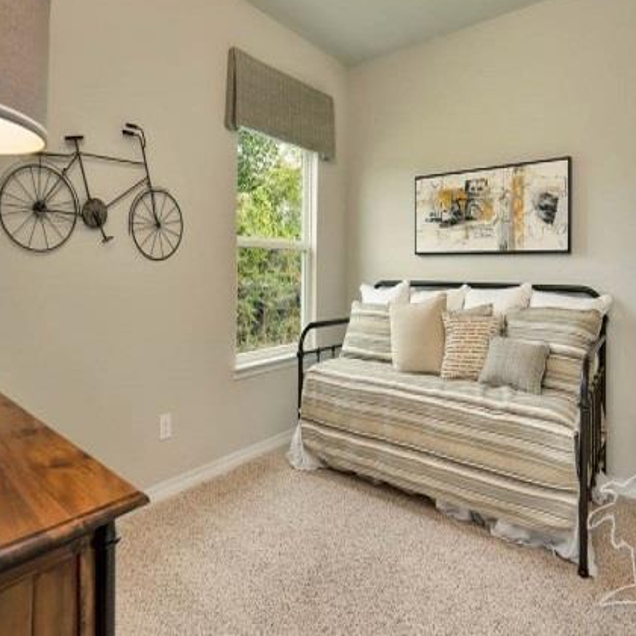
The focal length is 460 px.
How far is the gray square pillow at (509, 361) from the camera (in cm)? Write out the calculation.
Edge pixels: (484, 359), (545, 369)
Physical span ~ 28.9 cm
Span in pixels = sqrt((545 - 484)**2 + (369 - 359)**2) = 62 px
Depth = focal length * physical span / span in pixels = 460 * 28.9 / 62 = 214.4 cm
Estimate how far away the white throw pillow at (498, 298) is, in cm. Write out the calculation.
Edge pixels: (464, 304), (531, 296)
Physical span ~ 37.4 cm
Span in pixels = sqrt((531 - 464)**2 + (304 - 296)**2) = 67 px
Depth = focal length * physical span / span in pixels = 460 * 37.4 / 67 = 256.8 cm
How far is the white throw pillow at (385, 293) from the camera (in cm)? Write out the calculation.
Edge pixels: (360, 295), (410, 291)
Physical span ~ 32.7 cm
Span in pixels = sqrt((410 - 360)**2 + (295 - 291)**2) = 50 px
Depth = focal length * physical span / span in pixels = 460 * 32.7 / 50 = 300.8 cm
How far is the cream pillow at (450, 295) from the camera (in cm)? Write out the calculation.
Edge pixels: (409, 300), (467, 293)
Physical span ~ 34.4 cm
Span in pixels = sqrt((467 - 409)**2 + (300 - 293)**2) = 58 px
Depth = focal length * physical span / span in pixels = 460 * 34.4 / 58 = 272.8 cm
